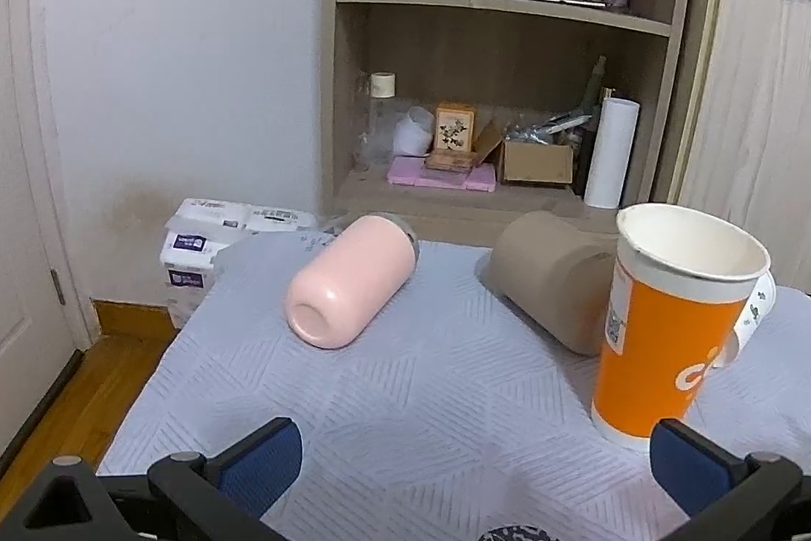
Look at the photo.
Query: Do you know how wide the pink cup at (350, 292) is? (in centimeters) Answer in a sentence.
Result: The estimated width of the pink cup at (350, 292) is 6.1cm.
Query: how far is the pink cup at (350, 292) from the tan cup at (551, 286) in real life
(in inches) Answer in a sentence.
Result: The segment joining the tan cup at (551, 286) and the pink cup at (350, 292) has a length of 5.5in.
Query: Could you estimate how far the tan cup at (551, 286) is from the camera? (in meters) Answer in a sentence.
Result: Looking through the camera, the tan cup at (551, 286) is about 0.381m away.
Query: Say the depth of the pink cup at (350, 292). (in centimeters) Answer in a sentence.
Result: The depth of the pink cup at (350, 292) is 35.9cm.
